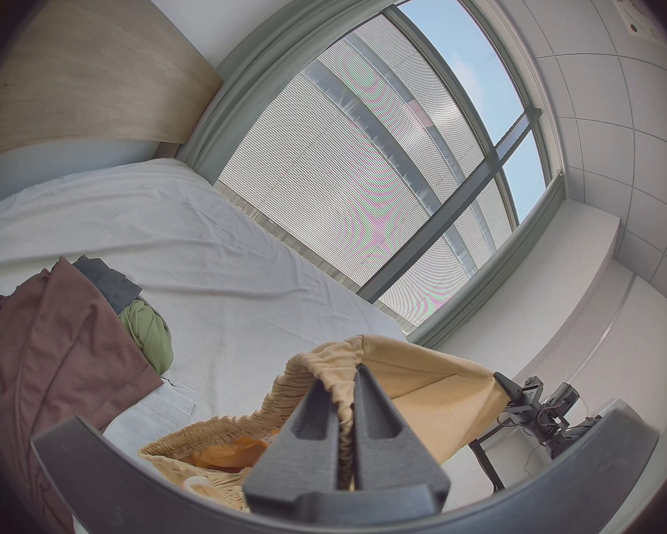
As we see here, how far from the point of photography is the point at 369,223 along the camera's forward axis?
1353 millimetres

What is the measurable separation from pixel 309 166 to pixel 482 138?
1409mm

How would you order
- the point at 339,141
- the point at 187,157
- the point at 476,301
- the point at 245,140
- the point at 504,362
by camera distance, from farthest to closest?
the point at 476,301, the point at 504,362, the point at 339,141, the point at 245,140, the point at 187,157

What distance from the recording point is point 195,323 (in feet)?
1.199

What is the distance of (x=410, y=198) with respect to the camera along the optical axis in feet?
4.357

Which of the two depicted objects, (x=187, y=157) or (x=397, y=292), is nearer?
(x=187, y=157)

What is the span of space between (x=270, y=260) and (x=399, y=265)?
3.287 ft

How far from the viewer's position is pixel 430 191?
1332mm

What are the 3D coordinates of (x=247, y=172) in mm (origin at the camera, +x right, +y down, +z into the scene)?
(-509, -546, 1020)

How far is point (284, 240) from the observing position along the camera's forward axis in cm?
125.8

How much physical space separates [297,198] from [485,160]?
1.607 m

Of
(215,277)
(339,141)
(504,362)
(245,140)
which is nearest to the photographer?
(215,277)

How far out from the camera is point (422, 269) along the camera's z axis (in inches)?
60.01

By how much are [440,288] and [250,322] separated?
1.685 m

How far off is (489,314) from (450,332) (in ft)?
1.498

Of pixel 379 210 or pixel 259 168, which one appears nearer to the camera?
pixel 259 168

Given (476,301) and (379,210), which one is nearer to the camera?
(379,210)

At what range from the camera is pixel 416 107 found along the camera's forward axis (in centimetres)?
101.1

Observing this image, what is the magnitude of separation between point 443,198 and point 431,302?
0.959m

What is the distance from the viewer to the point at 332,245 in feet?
4.484

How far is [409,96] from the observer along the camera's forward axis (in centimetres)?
97.1

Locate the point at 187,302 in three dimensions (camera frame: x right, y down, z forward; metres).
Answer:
(-0.333, 0.082, 0.382)

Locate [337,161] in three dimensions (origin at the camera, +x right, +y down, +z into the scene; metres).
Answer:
(0.023, -0.651, 1.107)
